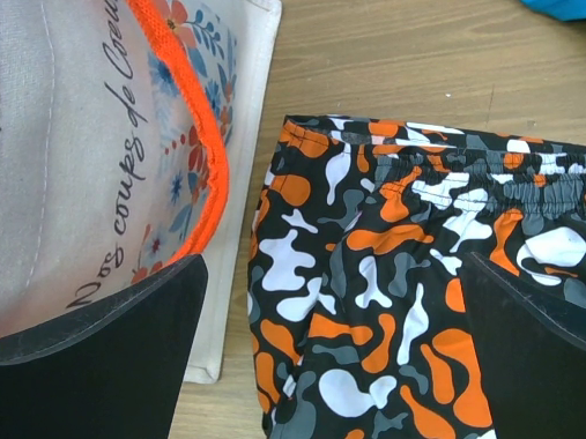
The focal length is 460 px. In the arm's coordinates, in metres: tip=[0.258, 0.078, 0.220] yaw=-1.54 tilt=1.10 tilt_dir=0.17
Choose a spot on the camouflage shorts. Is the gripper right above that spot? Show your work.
Camouflage shorts: at (439, 309)
Where the gripper would land: (409, 284)
Offset right in the image ≈ 0.021 m
Offset up in the image ≈ -0.016 m
Image right, in the arm's axes = (cos(yaw), sin(yaw)) = (cos(-1.54), sin(-1.54)) = (0.031, -1.000)
Image up, in the arm's axes = (-sin(yaw), cos(yaw)) = (1.000, 0.031)
Move = offset right × image right + offset up × image up = 0.021 × (0.031, -1.000) + (-0.016) × (1.000, 0.031) = (-0.015, -0.021) m
Goal = tip + move = (0.258, 0.078) + (-0.015, -0.021) = (0.243, 0.057) m
Length of the move = √((-0.015)² + (-0.021)²) = 0.026 m
Lined up (within 0.02 m)? 0.026 ≥ 0.02, so no
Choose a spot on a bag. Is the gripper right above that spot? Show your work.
Bag: at (80, 157)
Where the gripper would land: (409, 284)
Offset right in the image ≈ -0.111 m
Offset up in the image ≈ 0.049 m
Image right, in the arm's axes = (cos(yaw), sin(yaw)) = (cos(-1.54), sin(-1.54)) = (0.031, -1.000)
Image up, in the arm's axes = (-sin(yaw), cos(yaw)) = (1.000, 0.031)
Move = offset right × image right + offset up × image up = -0.111 × (0.031, -1.000) + 0.049 × (1.000, 0.031) = (0.046, 0.113) m
Goal = tip + move = (0.258, 0.078) + (0.046, 0.113) = (0.304, 0.191) m
Length of the move = √(0.046² + 0.113²) = 0.122 m
Lined up (within 0.02 m)? 0.122 ≥ 0.02, so no
